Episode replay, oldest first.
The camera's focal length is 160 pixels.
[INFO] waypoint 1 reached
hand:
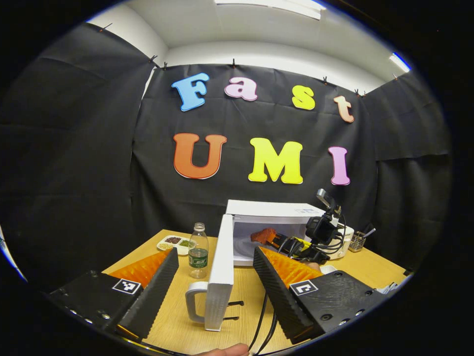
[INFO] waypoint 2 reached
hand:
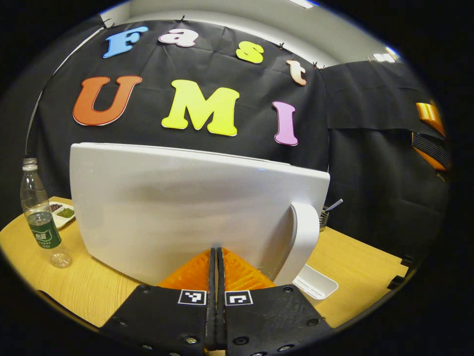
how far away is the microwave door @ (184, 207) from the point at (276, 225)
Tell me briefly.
3.4 inches
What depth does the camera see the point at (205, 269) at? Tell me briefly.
About 3.8 inches.
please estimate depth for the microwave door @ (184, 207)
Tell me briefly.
The depth is 4.9 inches.
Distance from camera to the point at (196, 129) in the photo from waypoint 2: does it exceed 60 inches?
nope
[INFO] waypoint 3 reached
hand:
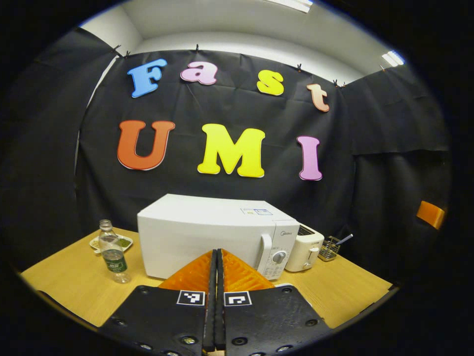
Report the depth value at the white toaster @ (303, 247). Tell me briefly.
About 15.9 inches.
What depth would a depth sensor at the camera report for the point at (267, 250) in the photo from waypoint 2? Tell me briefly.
It's roughly 5.5 inches from the lens.
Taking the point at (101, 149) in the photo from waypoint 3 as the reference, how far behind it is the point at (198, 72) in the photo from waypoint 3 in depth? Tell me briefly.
5.9 inches farther.
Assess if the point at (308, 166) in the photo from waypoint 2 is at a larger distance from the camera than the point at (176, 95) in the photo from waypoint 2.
yep
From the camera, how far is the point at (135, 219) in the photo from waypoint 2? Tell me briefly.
The camera is 4.8 inches from the point at (135, 219) in the photo from waypoint 2.
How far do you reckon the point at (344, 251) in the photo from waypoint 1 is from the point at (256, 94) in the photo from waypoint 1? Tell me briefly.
Approximately 42.4 inches.
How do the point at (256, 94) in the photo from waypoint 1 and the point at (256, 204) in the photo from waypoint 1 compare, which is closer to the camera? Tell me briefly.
It's the point at (256, 204) in the photo from waypoint 1.
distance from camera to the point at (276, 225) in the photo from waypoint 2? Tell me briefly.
Roughly 5.4 inches from the viewpoint.
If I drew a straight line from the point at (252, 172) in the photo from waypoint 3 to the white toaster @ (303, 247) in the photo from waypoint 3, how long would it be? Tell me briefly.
Around 18.5 inches, point to point.
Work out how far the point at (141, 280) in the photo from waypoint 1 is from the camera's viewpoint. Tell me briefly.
2.7 inches, roughly.
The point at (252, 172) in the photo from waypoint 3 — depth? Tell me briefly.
It's about 30.4 inches away.
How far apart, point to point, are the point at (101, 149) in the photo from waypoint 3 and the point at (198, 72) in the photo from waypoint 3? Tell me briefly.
It comes to 28.1 inches.
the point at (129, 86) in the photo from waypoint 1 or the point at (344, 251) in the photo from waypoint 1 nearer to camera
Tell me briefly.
The nearer one is the point at (344, 251) in the photo from waypoint 1.
